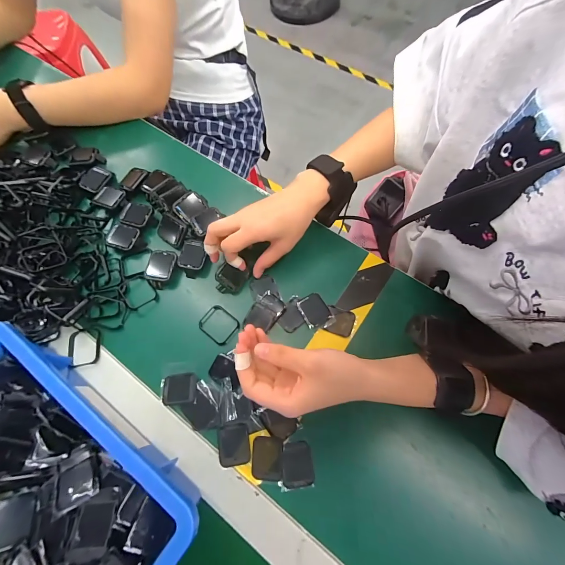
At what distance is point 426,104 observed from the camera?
1.056 ft

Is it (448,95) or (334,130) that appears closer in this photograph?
(448,95)

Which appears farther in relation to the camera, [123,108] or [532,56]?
[123,108]

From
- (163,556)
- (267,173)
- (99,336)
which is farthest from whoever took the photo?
(267,173)

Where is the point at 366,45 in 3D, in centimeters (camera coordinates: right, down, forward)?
(49.6, -140.0, 170.0)

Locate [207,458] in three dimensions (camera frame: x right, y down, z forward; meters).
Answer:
(-0.078, 0.182, 0.299)

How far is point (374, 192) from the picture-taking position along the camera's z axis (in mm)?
449

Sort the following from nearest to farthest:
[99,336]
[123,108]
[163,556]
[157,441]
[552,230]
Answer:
[552,230], [163,556], [157,441], [99,336], [123,108]

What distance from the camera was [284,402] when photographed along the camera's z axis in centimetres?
24.7

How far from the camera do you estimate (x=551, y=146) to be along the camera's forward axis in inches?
7.04

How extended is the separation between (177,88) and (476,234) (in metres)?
0.70

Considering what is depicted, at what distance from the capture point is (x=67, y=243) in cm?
39.7

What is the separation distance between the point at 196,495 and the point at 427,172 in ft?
1.31

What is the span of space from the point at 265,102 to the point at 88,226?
1327 mm

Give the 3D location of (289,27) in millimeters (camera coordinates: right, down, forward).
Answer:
(41, -1526, 1717)

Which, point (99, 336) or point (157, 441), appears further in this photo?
point (99, 336)

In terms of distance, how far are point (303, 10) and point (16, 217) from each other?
6.933 ft

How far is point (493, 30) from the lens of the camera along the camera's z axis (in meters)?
0.23

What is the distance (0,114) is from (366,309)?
0.60 m

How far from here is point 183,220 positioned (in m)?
0.40

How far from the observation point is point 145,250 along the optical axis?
1.317 feet

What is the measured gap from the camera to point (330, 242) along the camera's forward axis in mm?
398

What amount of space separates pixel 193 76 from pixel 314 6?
173.0 cm
